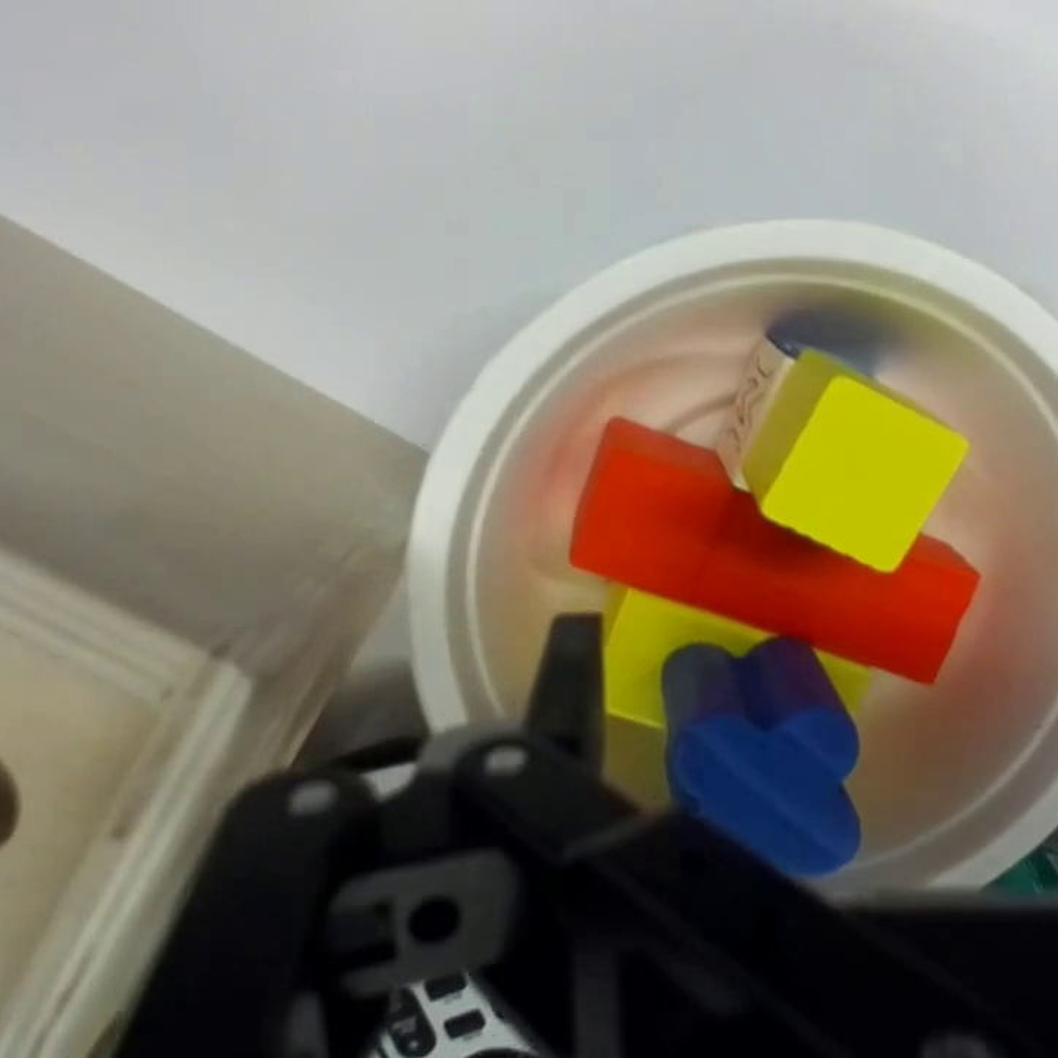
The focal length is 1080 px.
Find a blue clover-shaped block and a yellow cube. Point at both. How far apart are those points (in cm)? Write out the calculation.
Blue clover-shaped block: pixel (767, 778), depth ≈ 20.2 cm
Yellow cube: pixel (866, 472), depth ≈ 20.2 cm
Difference in the image plane ≈ 6.0 cm
Depth difference = 20.2 − 20.2 = 0.0 cm
Total distance = √(difference in the image plane² + depth difference²) = √(6.0² + 0.0²) = 6.0 cm
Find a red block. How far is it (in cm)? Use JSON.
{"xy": [622, 506], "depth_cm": 23.0}
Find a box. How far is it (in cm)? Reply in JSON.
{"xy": [81, 707], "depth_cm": 13.9}
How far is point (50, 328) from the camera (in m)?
0.20
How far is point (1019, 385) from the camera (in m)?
0.22
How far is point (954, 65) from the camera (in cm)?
25.1
